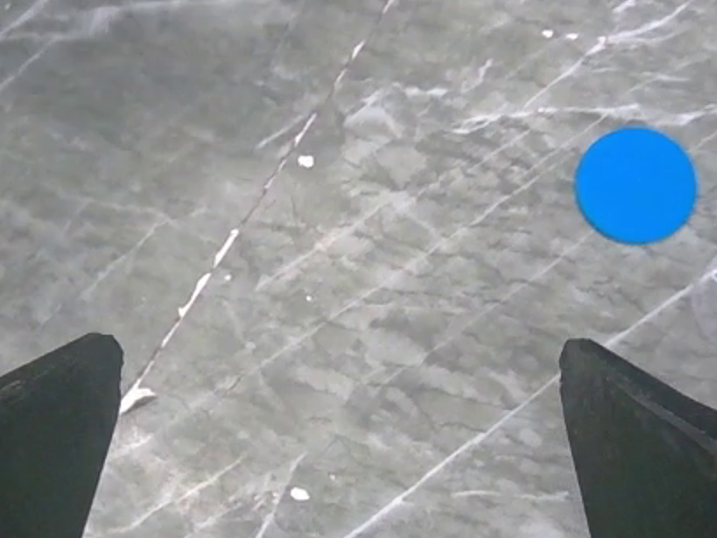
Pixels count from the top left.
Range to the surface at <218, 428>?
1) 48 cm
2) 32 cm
2)
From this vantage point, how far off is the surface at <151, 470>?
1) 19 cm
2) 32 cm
2)
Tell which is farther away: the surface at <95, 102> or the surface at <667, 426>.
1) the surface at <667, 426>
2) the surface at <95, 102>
2)
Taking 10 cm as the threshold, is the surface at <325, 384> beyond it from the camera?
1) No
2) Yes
2)
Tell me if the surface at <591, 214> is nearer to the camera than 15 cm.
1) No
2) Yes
1)
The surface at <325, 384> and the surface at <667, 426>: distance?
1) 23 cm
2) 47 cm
1)
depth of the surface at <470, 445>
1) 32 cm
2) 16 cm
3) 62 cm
1)
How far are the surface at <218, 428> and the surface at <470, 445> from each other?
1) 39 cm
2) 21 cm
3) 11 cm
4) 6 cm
3)
